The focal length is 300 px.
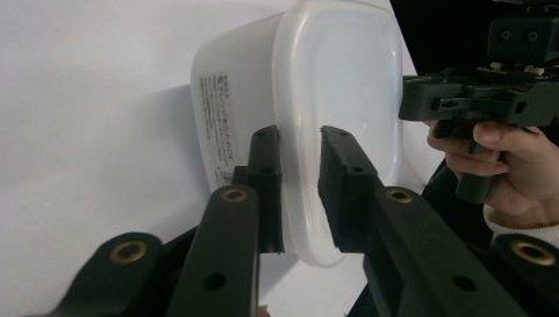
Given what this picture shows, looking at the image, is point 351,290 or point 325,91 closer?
point 325,91

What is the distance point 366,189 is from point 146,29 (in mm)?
148

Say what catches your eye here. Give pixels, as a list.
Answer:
- container (332, 98)

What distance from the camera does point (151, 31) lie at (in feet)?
0.531

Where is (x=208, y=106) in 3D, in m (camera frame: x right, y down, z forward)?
(-0.037, -0.027, 0.154)

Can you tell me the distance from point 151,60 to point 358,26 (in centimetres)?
10.8

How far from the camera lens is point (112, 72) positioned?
0.142m

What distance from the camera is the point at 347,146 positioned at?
9.6 cm

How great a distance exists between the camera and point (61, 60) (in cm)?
12.7

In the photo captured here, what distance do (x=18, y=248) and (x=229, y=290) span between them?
10.1cm

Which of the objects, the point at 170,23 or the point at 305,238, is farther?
the point at 170,23

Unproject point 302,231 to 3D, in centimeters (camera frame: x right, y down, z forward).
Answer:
(0.9, 3.0, 11.9)

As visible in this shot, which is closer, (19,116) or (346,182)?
(346,182)

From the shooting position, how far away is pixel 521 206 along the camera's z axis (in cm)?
25.6

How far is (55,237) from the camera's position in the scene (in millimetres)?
111

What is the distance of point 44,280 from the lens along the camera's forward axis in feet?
0.348

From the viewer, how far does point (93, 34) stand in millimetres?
139

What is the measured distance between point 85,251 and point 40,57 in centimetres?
8.2
